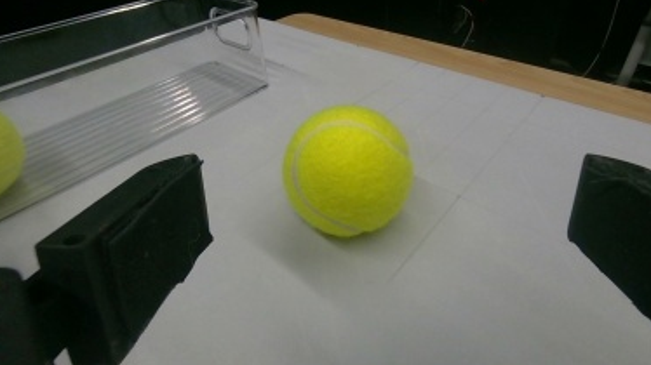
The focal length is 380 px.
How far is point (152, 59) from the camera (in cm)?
25.2
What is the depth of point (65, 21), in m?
0.287
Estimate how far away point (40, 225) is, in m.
0.216
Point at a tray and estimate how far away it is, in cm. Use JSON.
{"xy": [145, 80], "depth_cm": 25.5}
